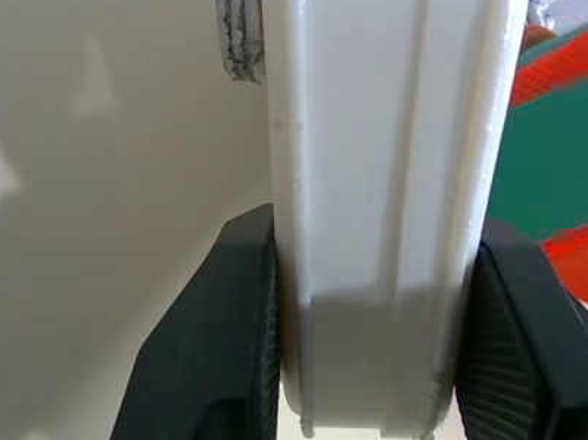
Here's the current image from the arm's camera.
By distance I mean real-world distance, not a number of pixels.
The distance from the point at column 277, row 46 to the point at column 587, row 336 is 1.8 inches.
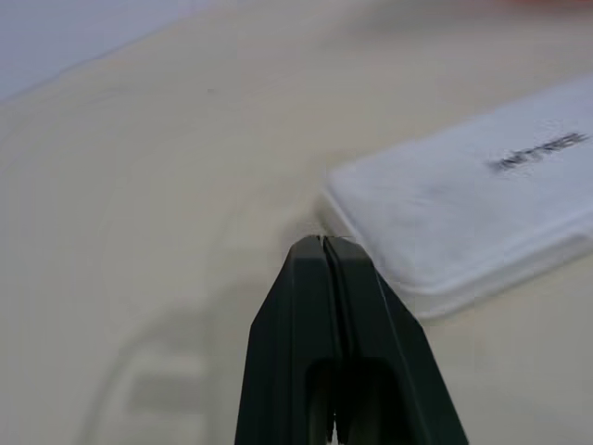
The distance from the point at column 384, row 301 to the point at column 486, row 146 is 5.2 inches.
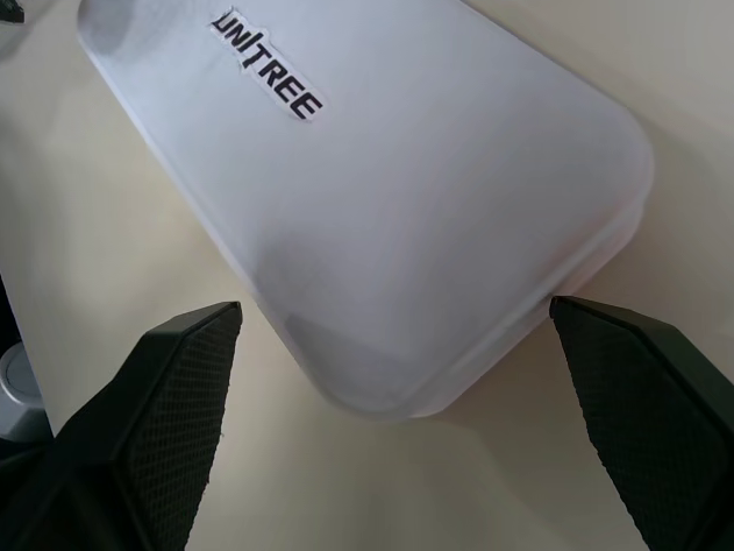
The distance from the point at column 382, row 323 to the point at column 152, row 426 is 1.8 inches.
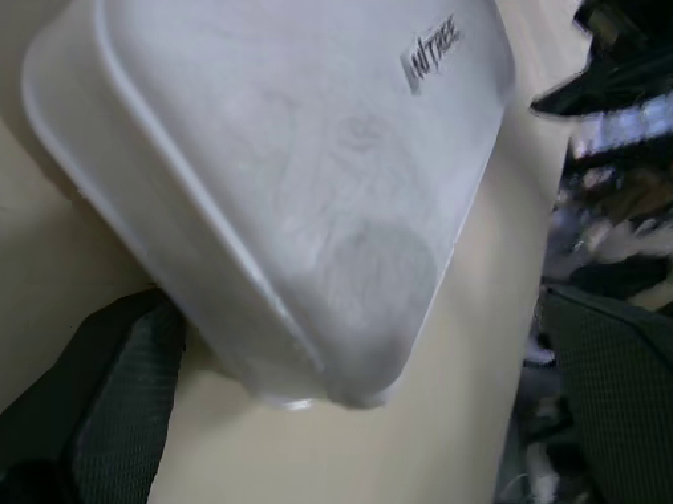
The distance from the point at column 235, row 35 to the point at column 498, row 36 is 5.8 inches.
